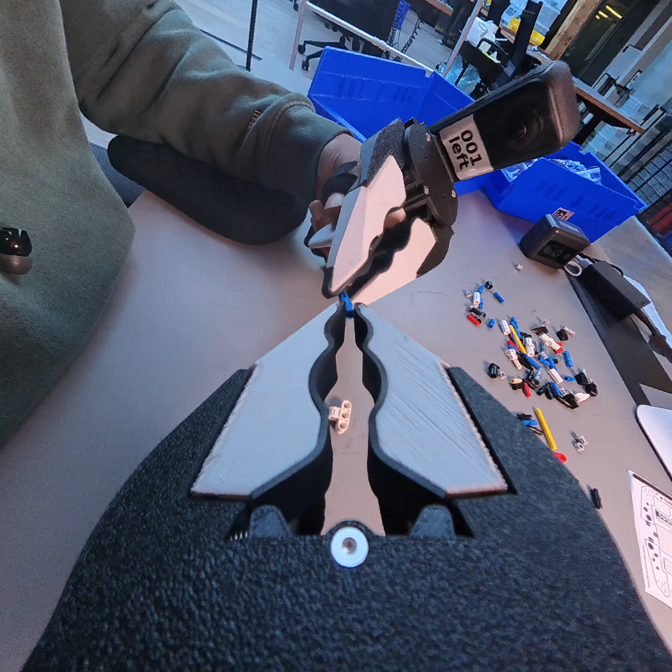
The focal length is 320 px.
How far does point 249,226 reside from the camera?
304 mm

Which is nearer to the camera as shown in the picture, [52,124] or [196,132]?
[52,124]

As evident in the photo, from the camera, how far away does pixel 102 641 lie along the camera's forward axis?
44 millimetres

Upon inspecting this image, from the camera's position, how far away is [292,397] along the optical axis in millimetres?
86

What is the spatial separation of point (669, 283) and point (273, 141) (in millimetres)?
4196

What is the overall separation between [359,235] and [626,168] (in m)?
6.327

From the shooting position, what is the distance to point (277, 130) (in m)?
0.282

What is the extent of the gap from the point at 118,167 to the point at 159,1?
0.447ft

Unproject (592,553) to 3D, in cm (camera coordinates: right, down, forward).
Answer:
(4.4, 3.7, 5.2)

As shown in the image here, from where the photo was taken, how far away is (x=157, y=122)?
294 millimetres

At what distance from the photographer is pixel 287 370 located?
96 millimetres

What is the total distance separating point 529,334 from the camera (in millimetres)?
381

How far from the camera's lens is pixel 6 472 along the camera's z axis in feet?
0.536

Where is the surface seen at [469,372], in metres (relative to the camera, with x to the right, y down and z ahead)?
(0.132, 0.036, 0.308)

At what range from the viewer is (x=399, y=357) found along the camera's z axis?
0.100 metres

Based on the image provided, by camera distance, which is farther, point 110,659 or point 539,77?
point 539,77

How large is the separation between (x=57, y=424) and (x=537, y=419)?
1.201 ft

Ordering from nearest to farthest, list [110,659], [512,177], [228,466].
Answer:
[110,659]
[228,466]
[512,177]

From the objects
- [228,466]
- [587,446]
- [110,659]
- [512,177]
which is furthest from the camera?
[512,177]

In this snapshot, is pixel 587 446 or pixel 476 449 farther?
pixel 587 446

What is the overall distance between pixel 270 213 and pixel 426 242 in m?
0.173

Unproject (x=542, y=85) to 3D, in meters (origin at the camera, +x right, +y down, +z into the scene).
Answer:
(0.110, -0.133, 0.167)

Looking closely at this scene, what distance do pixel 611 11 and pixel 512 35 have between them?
269.8 cm
